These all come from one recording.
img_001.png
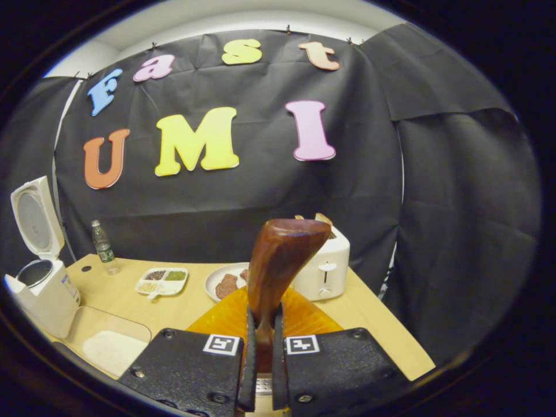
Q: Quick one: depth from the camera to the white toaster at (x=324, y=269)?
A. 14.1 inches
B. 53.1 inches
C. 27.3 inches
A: A
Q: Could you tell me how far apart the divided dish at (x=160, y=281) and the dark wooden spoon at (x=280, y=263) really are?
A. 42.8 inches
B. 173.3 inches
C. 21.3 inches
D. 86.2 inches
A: C
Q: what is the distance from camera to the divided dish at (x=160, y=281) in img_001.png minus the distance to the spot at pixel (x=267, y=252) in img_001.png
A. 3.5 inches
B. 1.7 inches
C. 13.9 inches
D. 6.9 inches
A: C
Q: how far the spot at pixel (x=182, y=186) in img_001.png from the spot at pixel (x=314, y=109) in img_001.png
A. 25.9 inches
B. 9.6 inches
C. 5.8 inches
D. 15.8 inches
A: A
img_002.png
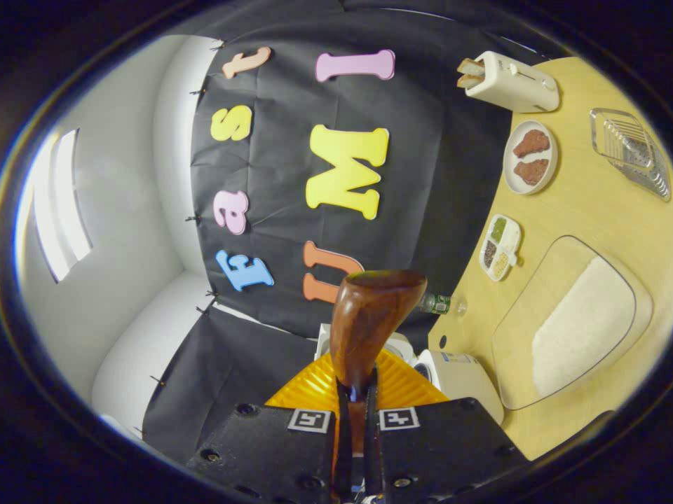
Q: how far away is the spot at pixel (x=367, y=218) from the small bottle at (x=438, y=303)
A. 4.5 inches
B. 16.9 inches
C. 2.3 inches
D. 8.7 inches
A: B
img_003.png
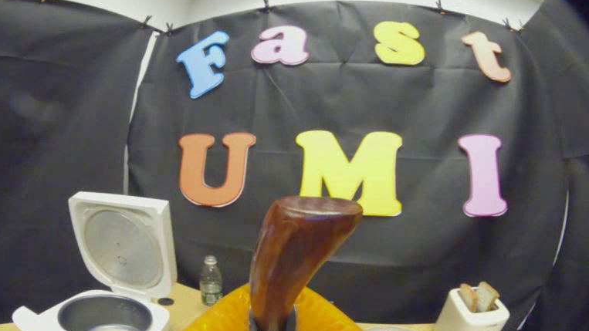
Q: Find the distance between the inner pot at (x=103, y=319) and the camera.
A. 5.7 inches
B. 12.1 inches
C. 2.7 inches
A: B
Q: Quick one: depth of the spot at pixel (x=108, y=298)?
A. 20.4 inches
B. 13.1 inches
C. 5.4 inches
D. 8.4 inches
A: B
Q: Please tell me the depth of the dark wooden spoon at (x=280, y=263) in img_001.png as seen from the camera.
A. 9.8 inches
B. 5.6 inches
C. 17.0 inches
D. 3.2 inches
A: D
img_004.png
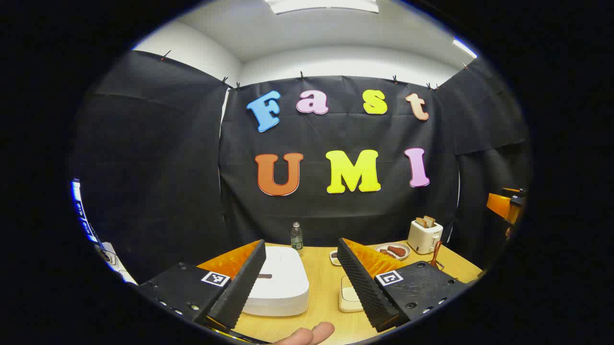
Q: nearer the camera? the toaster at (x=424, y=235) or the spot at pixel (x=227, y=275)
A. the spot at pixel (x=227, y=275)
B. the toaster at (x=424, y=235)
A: A
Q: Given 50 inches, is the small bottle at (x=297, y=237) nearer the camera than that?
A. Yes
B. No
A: A
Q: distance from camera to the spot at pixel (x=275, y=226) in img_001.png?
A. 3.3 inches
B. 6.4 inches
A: A
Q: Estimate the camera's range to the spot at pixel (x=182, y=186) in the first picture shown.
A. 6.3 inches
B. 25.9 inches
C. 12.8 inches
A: B
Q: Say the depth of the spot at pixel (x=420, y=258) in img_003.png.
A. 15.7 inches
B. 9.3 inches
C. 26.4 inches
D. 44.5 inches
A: C
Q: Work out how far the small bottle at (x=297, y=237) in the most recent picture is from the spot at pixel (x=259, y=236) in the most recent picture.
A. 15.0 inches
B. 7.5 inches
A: A
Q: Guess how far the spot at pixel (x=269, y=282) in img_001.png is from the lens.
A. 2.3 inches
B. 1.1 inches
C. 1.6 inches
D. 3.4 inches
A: D
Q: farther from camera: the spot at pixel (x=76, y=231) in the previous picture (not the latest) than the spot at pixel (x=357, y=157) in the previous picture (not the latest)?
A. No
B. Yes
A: A
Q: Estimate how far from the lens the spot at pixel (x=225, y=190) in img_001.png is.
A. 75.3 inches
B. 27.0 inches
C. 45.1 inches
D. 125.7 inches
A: B
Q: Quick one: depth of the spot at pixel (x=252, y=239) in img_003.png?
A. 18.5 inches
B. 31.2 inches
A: B
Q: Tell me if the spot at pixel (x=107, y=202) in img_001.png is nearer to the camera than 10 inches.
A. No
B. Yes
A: A
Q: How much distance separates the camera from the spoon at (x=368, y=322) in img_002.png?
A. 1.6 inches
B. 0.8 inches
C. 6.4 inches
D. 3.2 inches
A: D
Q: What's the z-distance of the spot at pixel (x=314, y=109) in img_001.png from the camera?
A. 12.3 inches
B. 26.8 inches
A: B
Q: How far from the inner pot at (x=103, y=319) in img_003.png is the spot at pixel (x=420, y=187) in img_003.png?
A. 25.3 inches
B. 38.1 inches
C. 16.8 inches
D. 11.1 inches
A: B
